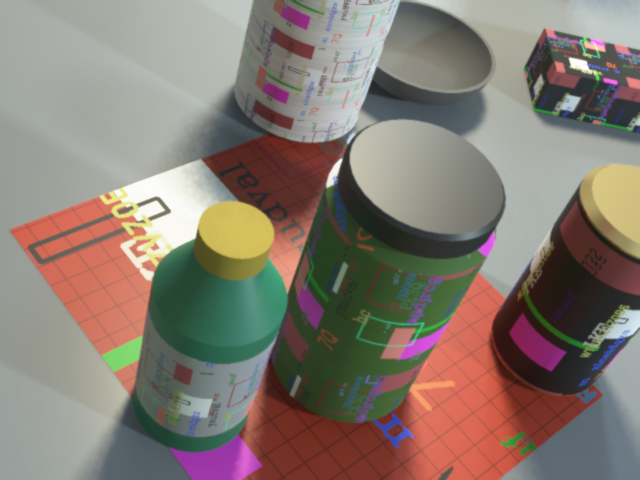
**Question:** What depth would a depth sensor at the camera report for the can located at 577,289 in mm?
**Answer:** 438

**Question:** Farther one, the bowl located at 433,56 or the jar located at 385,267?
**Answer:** bowl

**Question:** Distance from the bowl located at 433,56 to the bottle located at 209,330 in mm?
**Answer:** 392

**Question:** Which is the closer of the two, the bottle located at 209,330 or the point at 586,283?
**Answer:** bottle located at 209,330

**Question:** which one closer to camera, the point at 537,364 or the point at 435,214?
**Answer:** point at 435,214

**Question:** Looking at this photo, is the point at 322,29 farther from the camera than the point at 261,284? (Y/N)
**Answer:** Y

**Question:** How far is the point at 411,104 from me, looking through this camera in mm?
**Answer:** 643

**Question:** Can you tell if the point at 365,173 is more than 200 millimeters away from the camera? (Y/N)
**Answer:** Y

